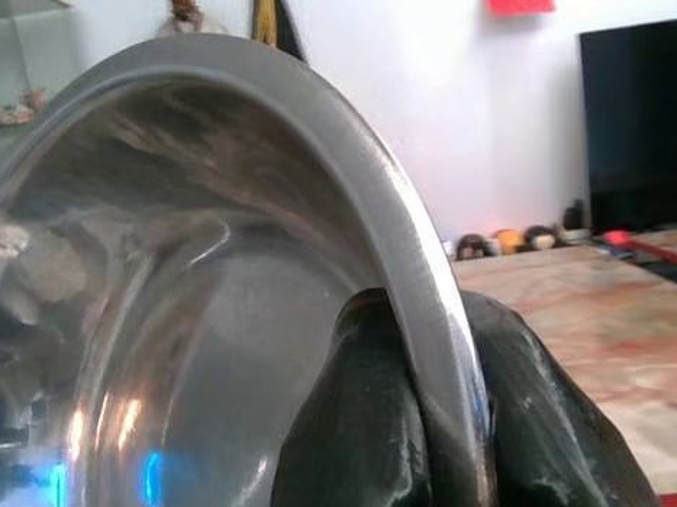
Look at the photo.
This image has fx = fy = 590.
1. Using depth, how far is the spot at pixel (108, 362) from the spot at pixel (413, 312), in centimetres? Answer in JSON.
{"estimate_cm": 12.3}
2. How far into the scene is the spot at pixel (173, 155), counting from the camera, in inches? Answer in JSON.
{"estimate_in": 5.0}
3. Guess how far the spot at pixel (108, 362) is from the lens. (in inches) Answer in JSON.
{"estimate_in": 6.4}
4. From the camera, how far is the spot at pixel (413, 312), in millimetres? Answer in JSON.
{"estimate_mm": 66}
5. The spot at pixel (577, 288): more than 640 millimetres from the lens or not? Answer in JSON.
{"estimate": true}
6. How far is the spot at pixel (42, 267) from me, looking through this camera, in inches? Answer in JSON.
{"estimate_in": 6.1}
